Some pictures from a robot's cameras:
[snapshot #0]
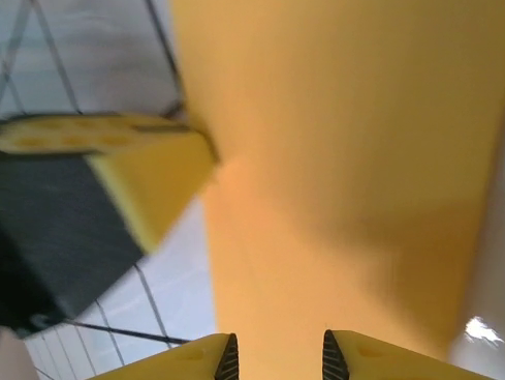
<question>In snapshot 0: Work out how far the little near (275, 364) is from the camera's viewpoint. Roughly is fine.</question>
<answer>Around 6 inches.</answer>
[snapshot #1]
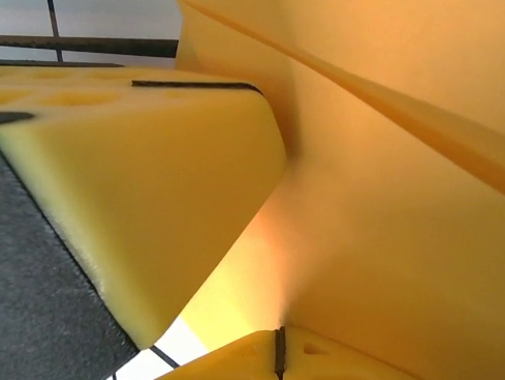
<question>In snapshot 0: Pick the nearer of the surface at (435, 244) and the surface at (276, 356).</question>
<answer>The surface at (435, 244).</answer>
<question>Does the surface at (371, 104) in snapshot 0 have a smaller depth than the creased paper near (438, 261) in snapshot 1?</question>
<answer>Nope.</answer>
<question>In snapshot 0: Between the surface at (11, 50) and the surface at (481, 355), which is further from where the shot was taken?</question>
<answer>The surface at (11, 50).</answer>
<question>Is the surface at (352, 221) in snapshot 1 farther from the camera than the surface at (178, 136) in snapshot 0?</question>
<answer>Nope.</answer>
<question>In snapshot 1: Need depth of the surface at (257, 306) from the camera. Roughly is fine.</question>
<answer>Around 4 inches.</answer>
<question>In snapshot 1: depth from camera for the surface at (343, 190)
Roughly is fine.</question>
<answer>Around 3 inches.</answer>
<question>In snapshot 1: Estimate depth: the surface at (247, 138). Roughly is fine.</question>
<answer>Around 3 inches.</answer>
